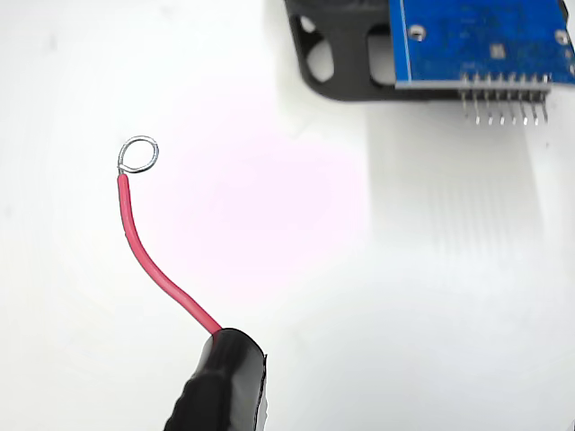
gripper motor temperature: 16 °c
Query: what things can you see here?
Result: there's a red wire with a metal loop at its end, a blue circuit board with pins, a black part with holes in it and a black tip holding the wire.
Query: Estimate how far from the lens the blue circuit board at pixel <486, 39> is. Answer in cm. Number only.
Result: 25.5
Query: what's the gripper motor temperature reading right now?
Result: the gripper motor is reading 16 °c.
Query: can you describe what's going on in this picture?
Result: a black gripper or holder is reaching in from the bottom with a red wire that ends in a bare metal loop. a blue circuit board with a row of metal pins sits over a black part in the top right corner. everything is against a plain white surface.
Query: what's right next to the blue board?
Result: a black part with cutout holes is right next to it, partly behind it.
